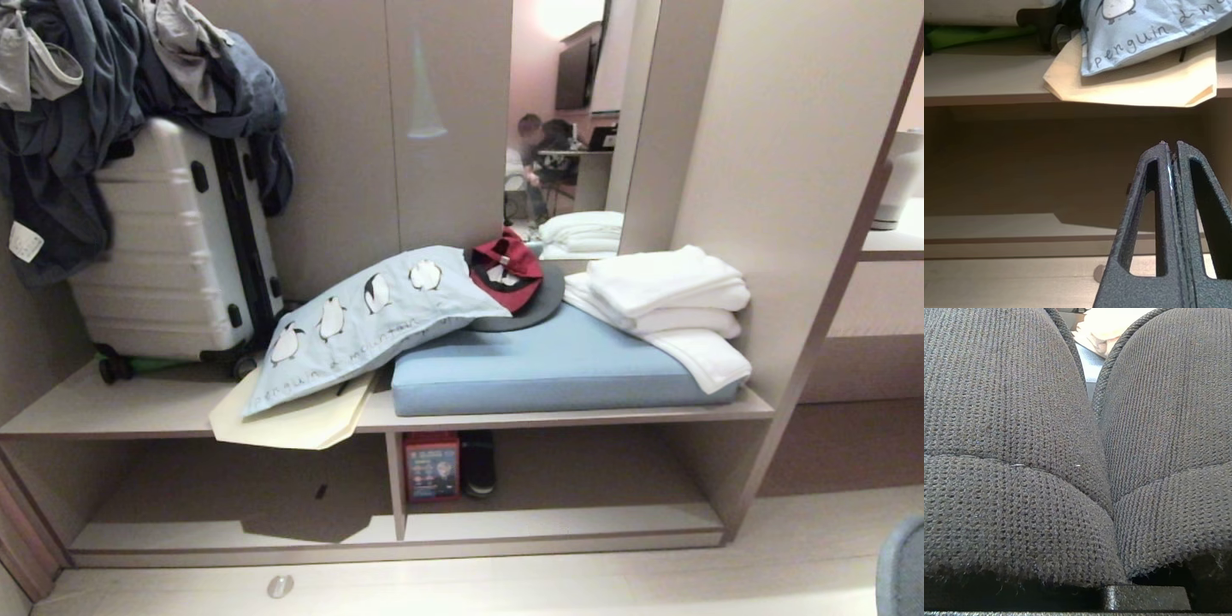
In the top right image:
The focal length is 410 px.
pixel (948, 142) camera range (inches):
49.8
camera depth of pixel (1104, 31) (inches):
28.5
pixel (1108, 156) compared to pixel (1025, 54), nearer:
pixel (1025, 54)
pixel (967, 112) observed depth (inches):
52.0
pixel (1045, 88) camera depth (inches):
28.2
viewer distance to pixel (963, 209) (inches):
40.3
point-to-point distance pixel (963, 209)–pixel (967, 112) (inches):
15.8
